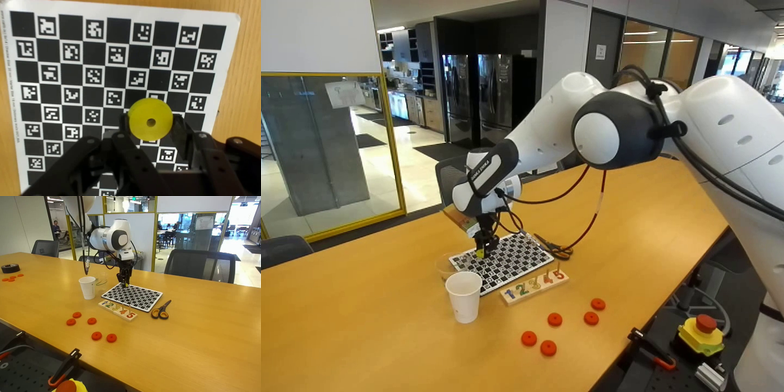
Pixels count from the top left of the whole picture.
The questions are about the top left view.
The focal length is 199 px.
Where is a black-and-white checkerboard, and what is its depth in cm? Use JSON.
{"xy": [70, 73], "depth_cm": 18.1}
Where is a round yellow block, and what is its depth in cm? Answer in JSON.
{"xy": [150, 108], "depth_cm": 15.6}
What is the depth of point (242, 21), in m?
0.179
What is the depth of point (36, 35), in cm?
17.0
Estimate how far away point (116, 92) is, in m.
0.187
